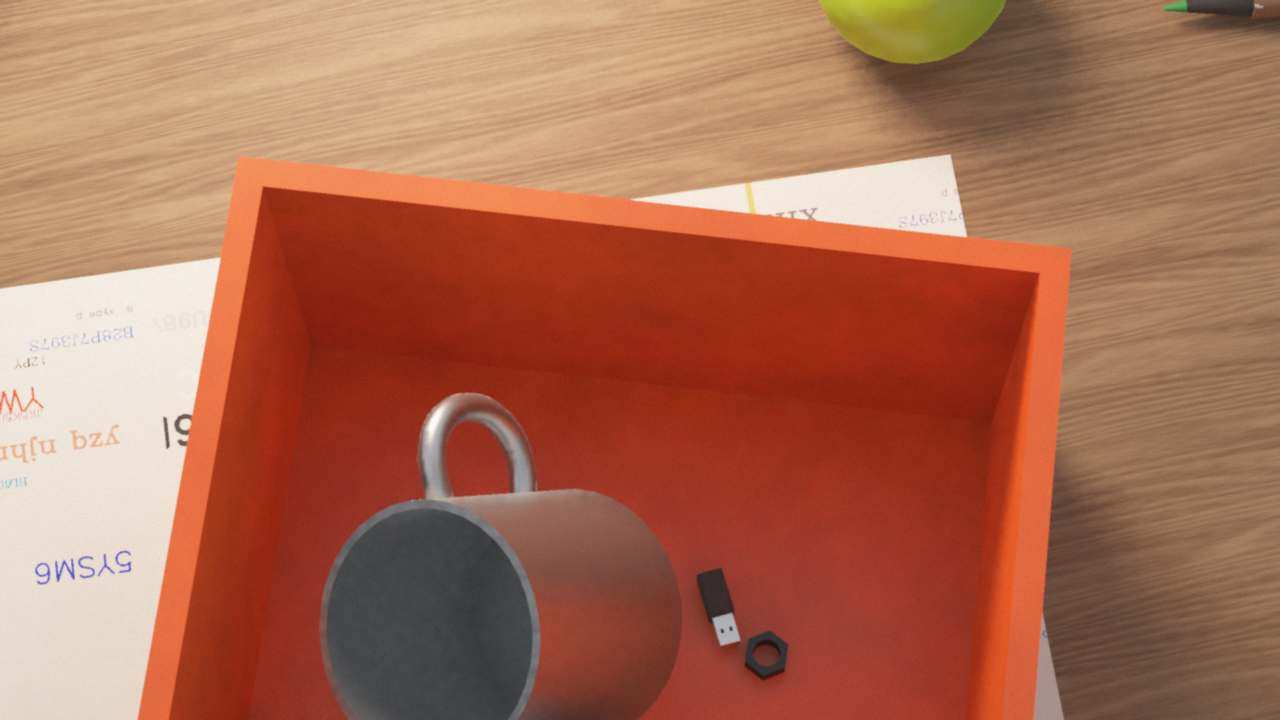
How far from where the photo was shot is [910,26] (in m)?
1.26

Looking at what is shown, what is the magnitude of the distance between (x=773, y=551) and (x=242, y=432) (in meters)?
0.23

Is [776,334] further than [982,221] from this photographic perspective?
No

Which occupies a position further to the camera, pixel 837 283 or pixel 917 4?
pixel 917 4

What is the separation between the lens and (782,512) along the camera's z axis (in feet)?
4.10

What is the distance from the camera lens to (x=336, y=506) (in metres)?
1.25

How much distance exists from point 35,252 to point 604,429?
249mm

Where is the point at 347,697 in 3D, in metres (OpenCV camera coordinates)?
(-0.101, 0.117, 1.079)

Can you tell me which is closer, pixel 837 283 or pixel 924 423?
pixel 837 283

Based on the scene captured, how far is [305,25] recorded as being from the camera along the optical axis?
132.6cm

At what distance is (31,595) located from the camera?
124.2cm

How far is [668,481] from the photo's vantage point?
4.112 ft

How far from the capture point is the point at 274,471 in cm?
121.6

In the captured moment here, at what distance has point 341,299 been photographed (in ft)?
4.00

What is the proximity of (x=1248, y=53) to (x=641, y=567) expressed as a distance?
39.5cm

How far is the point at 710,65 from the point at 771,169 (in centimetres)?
5.4

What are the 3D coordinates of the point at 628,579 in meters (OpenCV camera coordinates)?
(-0.004, 0.077, 1.090)
